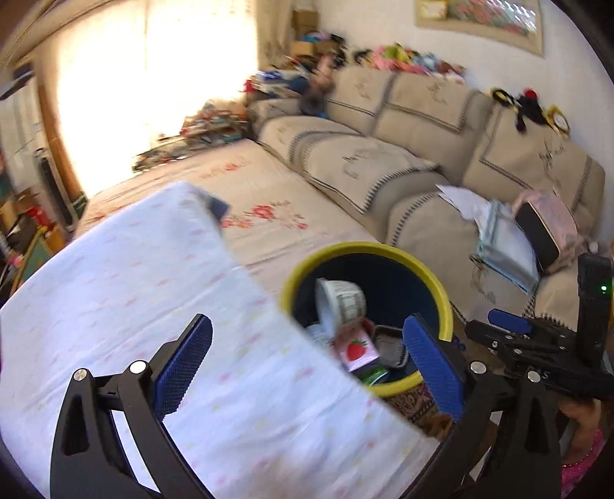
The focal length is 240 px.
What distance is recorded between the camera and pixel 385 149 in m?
1.117

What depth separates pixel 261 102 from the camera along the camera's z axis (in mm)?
1748

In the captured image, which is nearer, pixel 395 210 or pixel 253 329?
pixel 253 329

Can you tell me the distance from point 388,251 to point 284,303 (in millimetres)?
175

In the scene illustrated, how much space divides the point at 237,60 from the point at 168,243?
2700mm

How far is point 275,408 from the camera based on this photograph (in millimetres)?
154

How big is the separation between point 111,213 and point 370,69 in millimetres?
2290

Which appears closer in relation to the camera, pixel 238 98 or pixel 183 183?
pixel 183 183

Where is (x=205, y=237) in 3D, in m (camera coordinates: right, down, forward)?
(-0.127, -0.020, 0.284)

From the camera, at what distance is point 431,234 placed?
746mm

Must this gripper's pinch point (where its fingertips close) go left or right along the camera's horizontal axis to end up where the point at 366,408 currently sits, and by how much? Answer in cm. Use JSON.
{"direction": "right", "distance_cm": 4.8}

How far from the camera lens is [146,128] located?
73.45 inches

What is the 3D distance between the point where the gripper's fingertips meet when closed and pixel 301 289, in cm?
18.8

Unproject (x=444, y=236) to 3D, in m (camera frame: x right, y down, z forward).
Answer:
(0.480, -0.058, 0.713)

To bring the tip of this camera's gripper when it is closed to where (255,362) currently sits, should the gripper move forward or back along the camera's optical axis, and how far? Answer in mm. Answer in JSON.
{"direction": "forward", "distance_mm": 51}

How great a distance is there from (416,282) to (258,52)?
2.875 meters

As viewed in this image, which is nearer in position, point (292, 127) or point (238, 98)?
point (292, 127)

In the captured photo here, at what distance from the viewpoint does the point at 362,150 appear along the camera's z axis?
1.109 meters

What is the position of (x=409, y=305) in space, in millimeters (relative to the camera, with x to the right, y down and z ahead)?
(166, 84, 343)

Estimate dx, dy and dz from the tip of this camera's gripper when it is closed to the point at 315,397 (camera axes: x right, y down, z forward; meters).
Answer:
(0.008, 0.079, 0.031)

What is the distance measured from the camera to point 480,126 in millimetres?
877

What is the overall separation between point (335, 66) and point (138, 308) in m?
2.381

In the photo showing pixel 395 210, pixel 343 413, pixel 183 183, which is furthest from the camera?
pixel 395 210

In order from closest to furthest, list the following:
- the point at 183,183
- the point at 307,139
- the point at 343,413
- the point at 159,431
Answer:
the point at 159,431
the point at 343,413
the point at 183,183
the point at 307,139

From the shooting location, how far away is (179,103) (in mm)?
1906

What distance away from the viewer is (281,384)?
16.9 centimetres

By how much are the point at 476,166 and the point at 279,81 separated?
1.780m
